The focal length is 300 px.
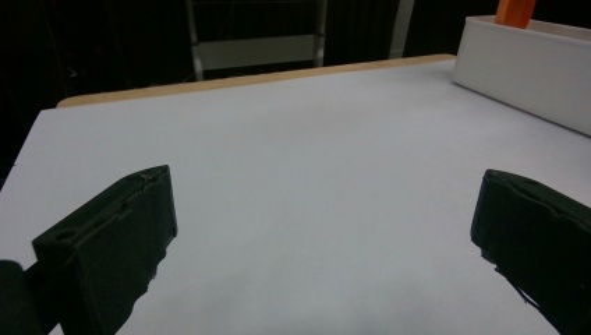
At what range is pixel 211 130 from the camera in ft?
1.071

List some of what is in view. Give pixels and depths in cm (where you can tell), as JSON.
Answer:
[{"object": "tray", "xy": [523, 69], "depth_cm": 38.2}, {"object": "orange case", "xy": [513, 11]}]

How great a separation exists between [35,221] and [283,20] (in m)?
1.982

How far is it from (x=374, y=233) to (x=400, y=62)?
1.782 feet

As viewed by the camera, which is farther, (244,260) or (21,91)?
(21,91)

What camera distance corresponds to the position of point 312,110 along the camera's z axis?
1.236 ft

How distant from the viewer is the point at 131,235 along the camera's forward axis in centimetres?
6.9

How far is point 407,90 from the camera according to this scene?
0.451 metres

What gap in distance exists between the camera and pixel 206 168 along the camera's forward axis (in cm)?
26.9

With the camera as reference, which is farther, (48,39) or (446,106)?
(48,39)

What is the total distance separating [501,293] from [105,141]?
1.142ft

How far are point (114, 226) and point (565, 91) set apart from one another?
0.466 metres

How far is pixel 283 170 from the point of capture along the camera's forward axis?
270 millimetres

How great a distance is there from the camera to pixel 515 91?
1.308 feet

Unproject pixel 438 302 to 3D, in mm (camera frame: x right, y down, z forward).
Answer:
(82, 77, 171)

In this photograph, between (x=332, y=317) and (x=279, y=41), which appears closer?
(x=332, y=317)

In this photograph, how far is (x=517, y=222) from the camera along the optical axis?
0.244 ft

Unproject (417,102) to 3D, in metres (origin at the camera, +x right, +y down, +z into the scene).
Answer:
(0.168, -0.088, 0.411)
